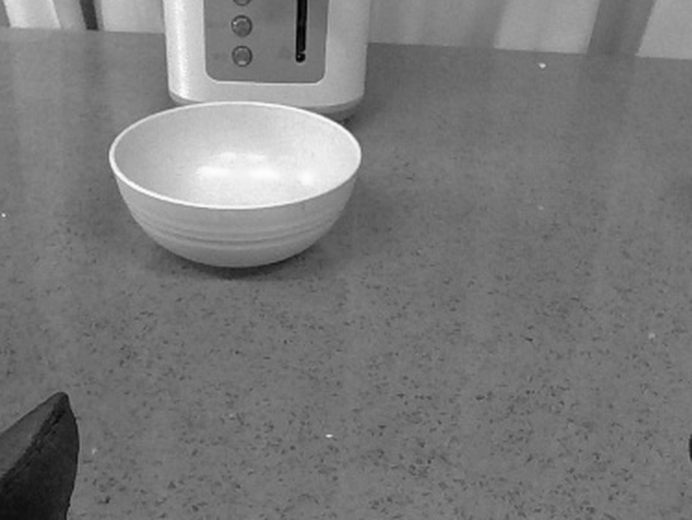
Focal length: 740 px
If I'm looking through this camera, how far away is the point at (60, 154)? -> about 515mm
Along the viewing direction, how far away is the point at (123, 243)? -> about 420mm
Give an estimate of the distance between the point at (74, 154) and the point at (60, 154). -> about 10mm
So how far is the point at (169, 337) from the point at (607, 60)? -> about 639mm
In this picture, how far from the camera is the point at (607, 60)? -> about 808mm
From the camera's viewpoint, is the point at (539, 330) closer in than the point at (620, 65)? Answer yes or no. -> yes
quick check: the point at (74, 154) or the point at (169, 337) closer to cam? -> the point at (169, 337)
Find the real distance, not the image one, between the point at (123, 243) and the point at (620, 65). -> about 591mm
